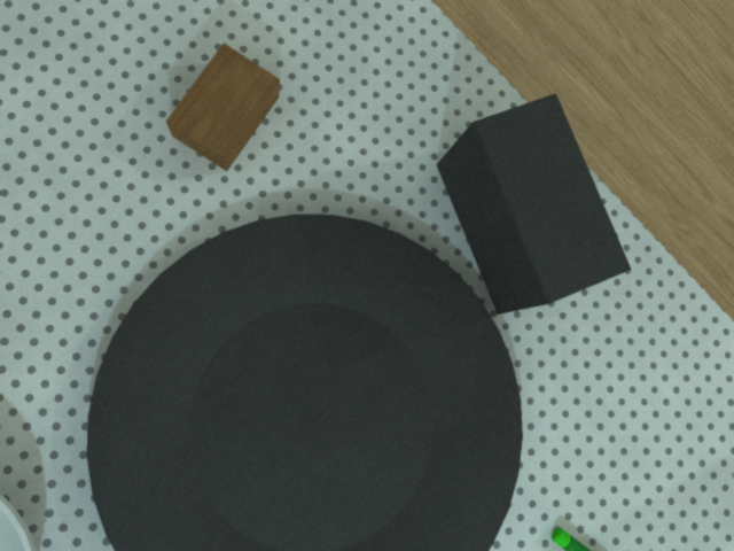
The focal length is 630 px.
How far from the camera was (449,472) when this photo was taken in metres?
0.40

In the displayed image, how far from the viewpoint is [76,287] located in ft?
1.29

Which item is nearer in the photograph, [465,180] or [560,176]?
[560,176]

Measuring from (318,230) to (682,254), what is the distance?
120.9 cm

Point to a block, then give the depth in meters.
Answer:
[530,207], 0.357 meters

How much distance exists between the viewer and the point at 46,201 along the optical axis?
39.7 cm

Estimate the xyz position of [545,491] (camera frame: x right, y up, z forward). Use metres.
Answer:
(0.119, -0.144, 0.421)

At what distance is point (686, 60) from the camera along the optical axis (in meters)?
1.45

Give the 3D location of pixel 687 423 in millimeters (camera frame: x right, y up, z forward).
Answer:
(225, -103, 443)

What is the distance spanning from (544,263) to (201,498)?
0.808 ft

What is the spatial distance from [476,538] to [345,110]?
0.29 metres

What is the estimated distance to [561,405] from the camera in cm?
43.0

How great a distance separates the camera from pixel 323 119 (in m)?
0.43

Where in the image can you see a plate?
(305, 400)

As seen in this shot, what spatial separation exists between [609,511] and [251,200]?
0.32 m

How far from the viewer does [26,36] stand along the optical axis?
0.41 meters

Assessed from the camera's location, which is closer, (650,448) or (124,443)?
(124,443)

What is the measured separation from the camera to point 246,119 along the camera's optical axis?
1.297 ft
